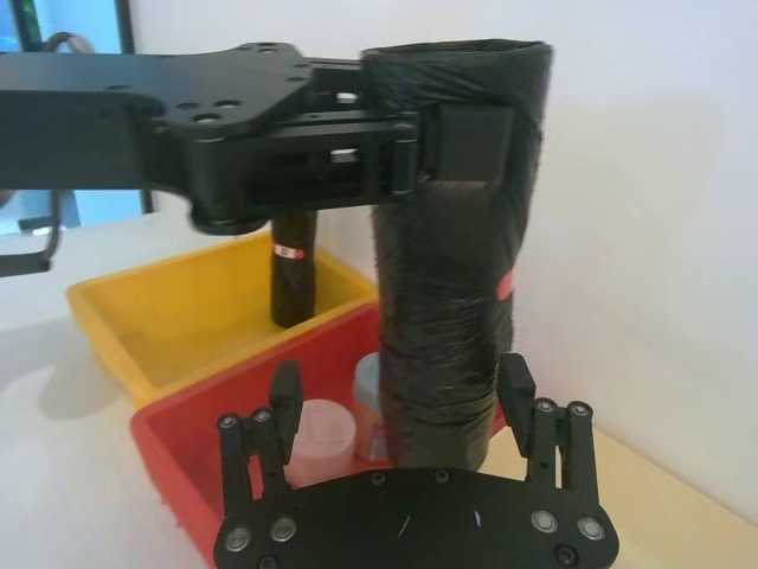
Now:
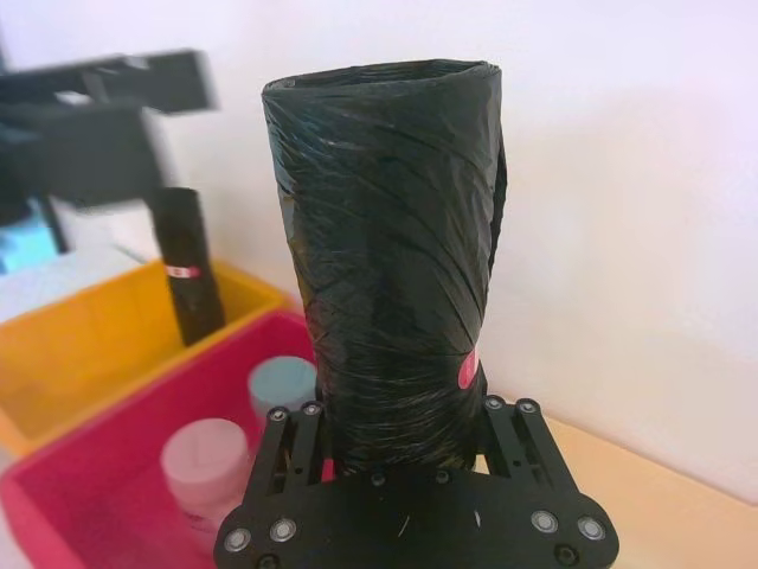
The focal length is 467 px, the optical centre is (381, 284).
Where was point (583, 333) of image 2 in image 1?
[696, 384]
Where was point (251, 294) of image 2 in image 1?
[351, 286]
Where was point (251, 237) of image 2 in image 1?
[355, 230]
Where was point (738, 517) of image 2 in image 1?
out of view
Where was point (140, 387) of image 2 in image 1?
[250, 356]
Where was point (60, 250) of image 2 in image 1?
[147, 210]
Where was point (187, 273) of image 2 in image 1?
[294, 254]
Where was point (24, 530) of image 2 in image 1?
[158, 469]
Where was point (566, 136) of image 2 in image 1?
[728, 195]
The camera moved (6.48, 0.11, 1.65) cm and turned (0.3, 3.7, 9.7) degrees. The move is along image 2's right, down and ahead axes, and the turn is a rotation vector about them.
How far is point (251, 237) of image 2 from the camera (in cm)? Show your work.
Match in image 1: (355, 230)
Lens distortion: small
Corrected for the turn = (355, 230) rotated by (-0.3, -3.7, -9.7) degrees = (316, 240)
Parallax in x = 316 - 251 = 65 px
Pixels from centre = 316 - 381 = -65 px
Depth = (focal length · move right - pixels from centre · move ahead) / parallax = (467 · 6.48 - (-65) · 1.65) / 65 = (3026.16 - (-107.25)) / 65 = 3133.41 / 65 = 48.2 cm
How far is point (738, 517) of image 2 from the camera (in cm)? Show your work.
Match in image 1: out of view, so can't triangulate
Estimated depth ≈ 26.2 cm
